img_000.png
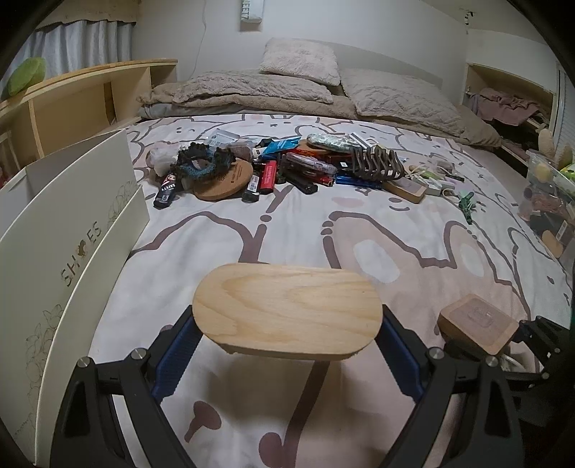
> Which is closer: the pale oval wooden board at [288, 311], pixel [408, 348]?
pixel [408, 348]
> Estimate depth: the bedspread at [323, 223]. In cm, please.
26.0
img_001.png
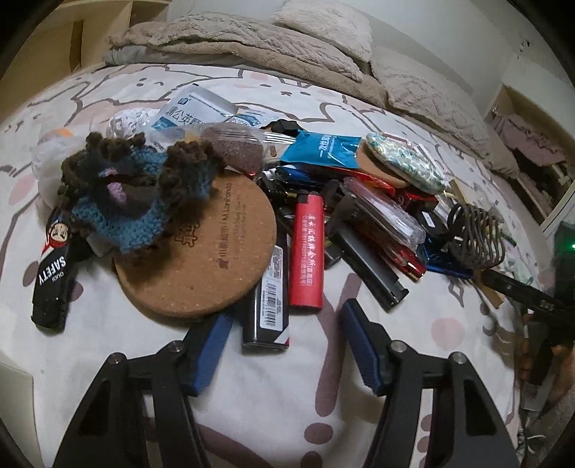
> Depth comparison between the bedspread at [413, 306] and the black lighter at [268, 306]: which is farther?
bedspread
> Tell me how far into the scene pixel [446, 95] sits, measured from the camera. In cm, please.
55.8
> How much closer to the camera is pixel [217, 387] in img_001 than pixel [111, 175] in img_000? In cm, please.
7.5
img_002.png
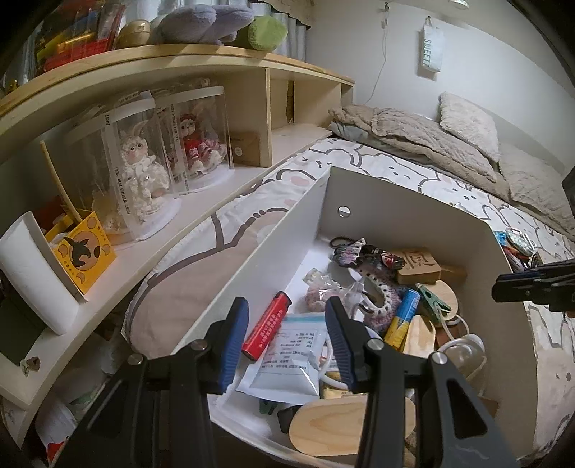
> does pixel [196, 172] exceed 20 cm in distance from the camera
Yep
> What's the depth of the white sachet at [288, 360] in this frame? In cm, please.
16.5
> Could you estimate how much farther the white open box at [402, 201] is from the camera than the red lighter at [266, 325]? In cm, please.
7.3
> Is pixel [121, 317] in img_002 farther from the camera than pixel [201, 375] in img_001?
Yep
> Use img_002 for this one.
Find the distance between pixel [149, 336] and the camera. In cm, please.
21.9
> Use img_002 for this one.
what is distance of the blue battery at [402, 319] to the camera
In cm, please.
20.6
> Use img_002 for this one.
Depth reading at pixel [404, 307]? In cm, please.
21.3
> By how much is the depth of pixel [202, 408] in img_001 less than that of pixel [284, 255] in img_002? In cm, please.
14.6
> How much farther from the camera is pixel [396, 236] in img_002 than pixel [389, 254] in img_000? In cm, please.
8.1
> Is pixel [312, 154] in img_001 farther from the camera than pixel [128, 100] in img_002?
Nope
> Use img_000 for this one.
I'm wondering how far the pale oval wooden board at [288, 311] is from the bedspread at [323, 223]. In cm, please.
18.0
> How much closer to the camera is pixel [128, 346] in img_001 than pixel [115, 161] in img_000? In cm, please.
8.1
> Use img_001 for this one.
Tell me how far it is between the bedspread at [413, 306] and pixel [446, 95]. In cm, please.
97.3
